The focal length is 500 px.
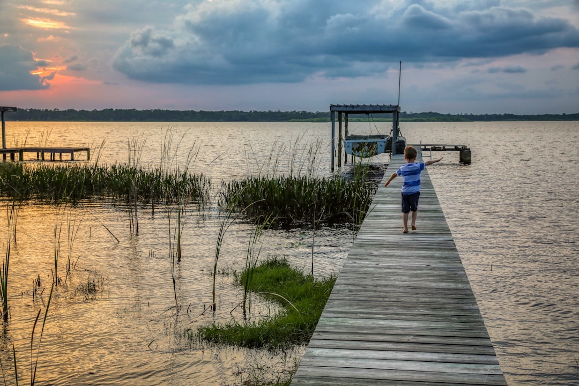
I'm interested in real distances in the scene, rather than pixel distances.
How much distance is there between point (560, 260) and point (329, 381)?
908 centimetres

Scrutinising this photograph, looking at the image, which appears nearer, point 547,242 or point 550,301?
point 550,301

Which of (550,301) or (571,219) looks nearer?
(550,301)

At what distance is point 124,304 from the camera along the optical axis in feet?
25.2

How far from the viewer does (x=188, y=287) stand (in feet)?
27.8

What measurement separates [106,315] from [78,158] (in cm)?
3557

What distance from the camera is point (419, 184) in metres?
8.04

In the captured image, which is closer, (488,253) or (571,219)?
(488,253)

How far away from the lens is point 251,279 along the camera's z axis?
8273 mm

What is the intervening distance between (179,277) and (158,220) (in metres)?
5.87

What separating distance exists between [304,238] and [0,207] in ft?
34.7

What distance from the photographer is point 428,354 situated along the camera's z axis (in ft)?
13.0

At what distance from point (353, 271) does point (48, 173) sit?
15746 millimetres

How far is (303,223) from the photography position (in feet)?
44.8

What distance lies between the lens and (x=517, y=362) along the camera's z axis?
19.9ft

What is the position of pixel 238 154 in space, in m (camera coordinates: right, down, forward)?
(-4.90, -3.66, 47.84)

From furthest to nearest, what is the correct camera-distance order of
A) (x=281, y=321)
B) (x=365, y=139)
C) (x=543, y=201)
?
(x=365, y=139) → (x=543, y=201) → (x=281, y=321)

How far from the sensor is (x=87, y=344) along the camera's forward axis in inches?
250

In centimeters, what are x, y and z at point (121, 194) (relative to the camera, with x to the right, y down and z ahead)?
(-606, 7, 1805)

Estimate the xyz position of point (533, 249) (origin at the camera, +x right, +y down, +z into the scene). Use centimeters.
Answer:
(571, 132, 1172)

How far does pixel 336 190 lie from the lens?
14125mm

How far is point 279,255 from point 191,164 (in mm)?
26462

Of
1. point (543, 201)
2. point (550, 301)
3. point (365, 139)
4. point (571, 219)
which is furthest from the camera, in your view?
point (365, 139)
